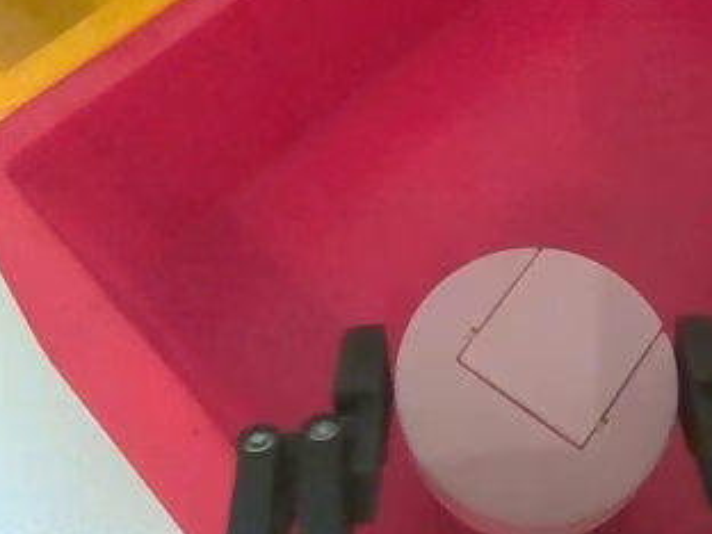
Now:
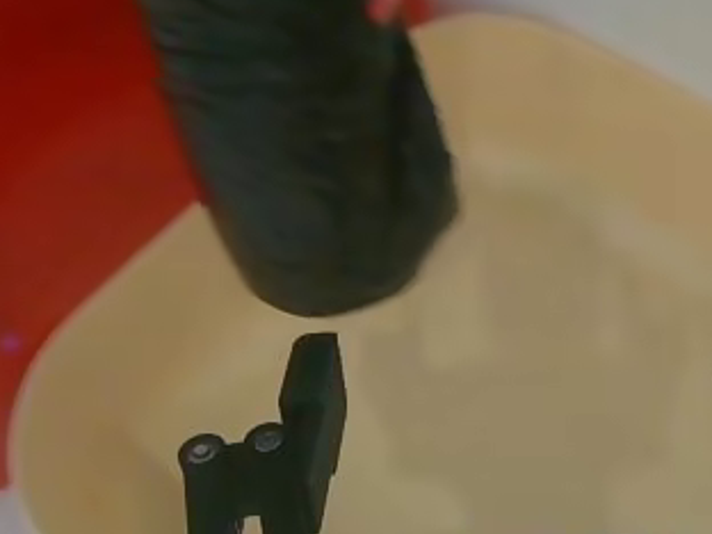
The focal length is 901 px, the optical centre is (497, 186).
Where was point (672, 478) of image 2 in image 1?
out of view
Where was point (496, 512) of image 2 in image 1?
out of view
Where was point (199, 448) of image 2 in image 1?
on the gripper
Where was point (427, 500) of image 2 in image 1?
out of view
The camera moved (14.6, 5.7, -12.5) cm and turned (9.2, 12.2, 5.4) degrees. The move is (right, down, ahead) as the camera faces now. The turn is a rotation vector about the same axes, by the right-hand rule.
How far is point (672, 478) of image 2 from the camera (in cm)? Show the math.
Match in image 1: out of view, so can't triangulate
Depth by eye ≈ 32.0 cm
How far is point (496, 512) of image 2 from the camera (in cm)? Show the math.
Match in image 1: out of view, so can't triangulate
Depth by eye ≈ 31.5 cm
